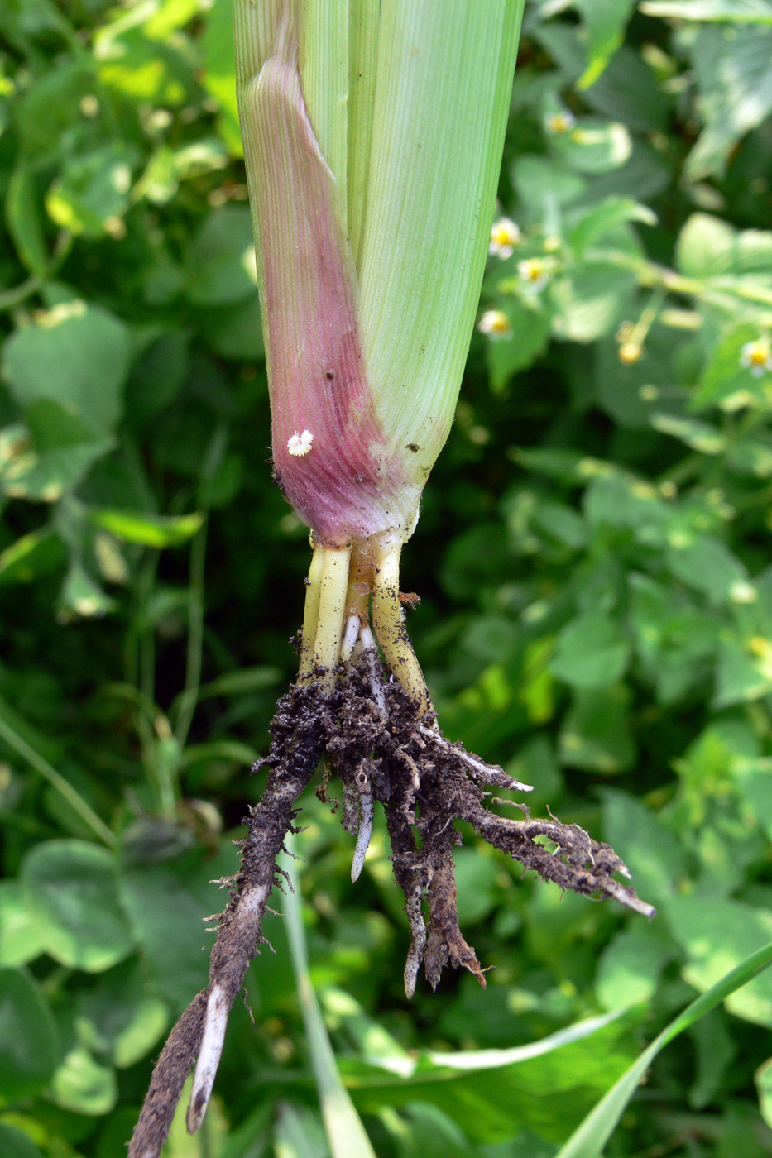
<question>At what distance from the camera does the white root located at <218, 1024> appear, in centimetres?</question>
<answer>12.8 centimeters</answer>
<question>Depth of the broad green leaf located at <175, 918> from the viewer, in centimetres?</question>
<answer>20.2 centimeters</answer>
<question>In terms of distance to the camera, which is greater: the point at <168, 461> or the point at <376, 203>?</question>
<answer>the point at <168, 461></answer>
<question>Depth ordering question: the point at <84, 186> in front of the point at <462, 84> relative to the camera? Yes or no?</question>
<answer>no</answer>
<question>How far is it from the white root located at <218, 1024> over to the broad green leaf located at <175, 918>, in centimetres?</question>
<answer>7.7 centimeters</answer>
